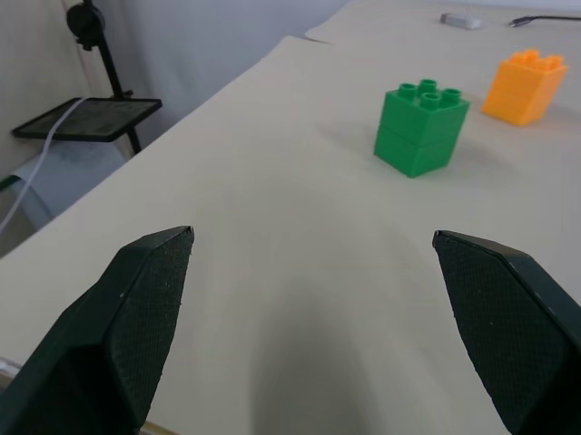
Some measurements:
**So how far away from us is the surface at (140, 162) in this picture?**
8.4 inches or so.

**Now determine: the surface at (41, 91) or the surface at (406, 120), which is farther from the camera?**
The surface at (41, 91) lies farther out.

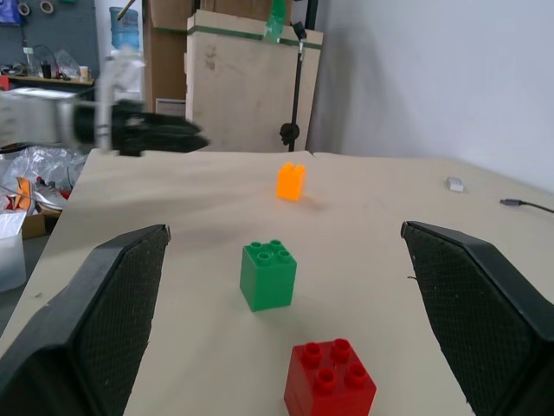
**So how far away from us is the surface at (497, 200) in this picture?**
22.2 inches or so.

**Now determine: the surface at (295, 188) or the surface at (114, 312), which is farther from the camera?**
The surface at (295, 188) lies farther out.

